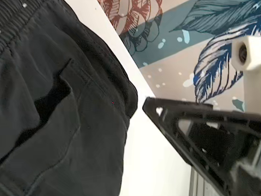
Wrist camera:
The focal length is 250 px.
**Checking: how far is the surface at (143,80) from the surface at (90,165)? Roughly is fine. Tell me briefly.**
Approximately 260 millimetres.

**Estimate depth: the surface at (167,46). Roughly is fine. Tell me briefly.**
Estimated at 515 millimetres.

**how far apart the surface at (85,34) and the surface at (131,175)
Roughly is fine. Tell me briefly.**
Somewhere around 210 millimetres.

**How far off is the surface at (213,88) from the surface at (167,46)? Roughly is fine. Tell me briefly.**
My estimate is 129 millimetres.

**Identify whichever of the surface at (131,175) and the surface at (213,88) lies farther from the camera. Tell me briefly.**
The more distant is the surface at (213,88).

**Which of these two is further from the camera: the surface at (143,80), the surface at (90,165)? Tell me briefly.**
The surface at (143,80), I'd say.

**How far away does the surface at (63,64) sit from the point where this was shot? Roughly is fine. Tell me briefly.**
Looks like 258 millimetres.

